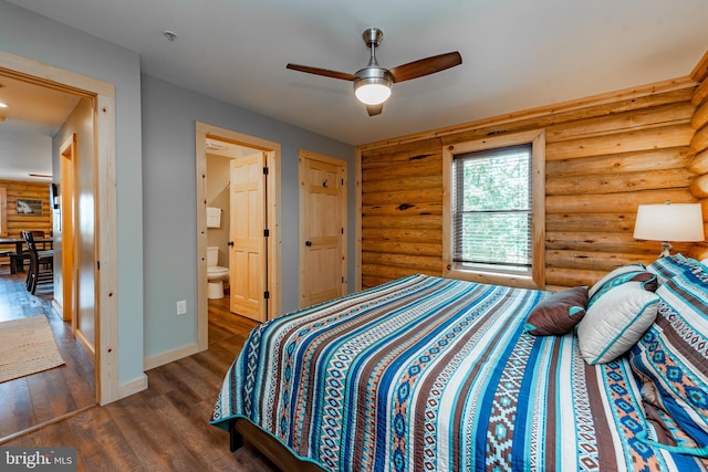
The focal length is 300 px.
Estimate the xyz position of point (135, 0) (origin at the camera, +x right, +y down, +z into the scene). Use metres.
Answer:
(-1.26, -1.35, 1.74)

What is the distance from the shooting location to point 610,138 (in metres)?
2.92

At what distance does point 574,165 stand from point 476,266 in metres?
1.52

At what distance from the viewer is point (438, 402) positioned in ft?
3.22

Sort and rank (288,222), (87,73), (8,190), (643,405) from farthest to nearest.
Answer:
(8,190) → (288,222) → (87,73) → (643,405)

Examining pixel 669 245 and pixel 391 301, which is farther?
pixel 669 245

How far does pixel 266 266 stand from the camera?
3801 millimetres

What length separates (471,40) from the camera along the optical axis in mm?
2111

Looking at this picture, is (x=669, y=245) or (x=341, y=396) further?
(x=669, y=245)

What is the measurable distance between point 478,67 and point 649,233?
1866mm

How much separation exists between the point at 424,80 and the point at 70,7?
8.05 ft

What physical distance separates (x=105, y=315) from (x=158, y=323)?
0.61 m

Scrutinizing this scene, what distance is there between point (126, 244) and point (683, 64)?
176 inches

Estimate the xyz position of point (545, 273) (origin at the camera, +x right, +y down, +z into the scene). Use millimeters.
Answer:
(2076, 407, 3266)

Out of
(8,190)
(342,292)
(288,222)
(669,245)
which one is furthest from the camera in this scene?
(8,190)

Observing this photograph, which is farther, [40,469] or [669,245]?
[669,245]

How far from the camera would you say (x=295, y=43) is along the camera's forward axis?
2.13m

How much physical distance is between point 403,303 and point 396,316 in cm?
30

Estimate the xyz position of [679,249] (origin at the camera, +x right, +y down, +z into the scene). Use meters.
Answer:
(2.83, 0.12, 2.62)

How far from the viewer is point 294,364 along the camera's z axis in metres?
1.36

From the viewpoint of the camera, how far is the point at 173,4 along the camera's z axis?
5.82ft

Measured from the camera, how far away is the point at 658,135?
270cm

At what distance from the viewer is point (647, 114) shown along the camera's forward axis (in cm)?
275
